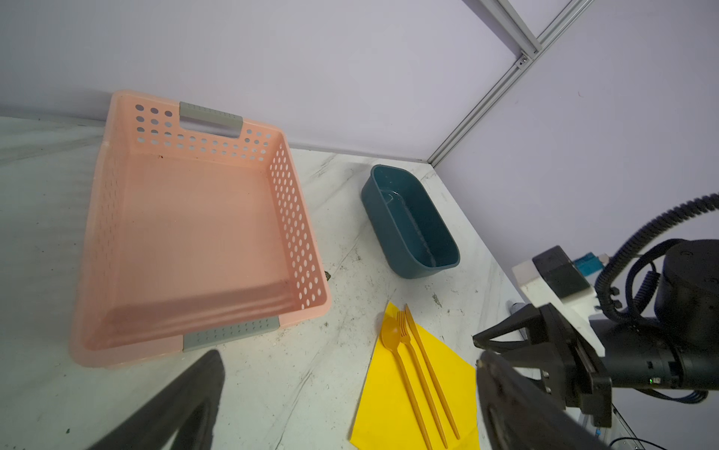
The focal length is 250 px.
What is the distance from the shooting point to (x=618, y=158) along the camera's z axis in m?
0.596

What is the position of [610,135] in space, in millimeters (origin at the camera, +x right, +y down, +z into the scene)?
(618, -192, 604)

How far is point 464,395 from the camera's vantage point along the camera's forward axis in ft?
1.371

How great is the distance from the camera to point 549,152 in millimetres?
692

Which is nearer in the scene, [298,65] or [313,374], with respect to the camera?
[313,374]

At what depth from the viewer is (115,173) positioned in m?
0.280

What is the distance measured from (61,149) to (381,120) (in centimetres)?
57.8

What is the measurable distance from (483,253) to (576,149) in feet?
1.106

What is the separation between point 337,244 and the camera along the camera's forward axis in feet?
1.507

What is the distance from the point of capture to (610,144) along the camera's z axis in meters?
0.605

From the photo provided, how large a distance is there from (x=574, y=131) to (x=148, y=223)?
91.9 centimetres

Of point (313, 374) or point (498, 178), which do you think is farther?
point (498, 178)

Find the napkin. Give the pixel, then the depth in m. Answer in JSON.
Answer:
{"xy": [388, 404], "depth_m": 0.344}

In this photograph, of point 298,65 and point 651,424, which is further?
point 651,424

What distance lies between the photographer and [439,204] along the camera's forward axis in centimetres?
75.2

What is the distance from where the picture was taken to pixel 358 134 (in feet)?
2.162

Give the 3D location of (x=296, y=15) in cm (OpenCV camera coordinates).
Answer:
(-8.7, -29.2, 38.4)

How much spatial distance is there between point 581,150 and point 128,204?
0.935m
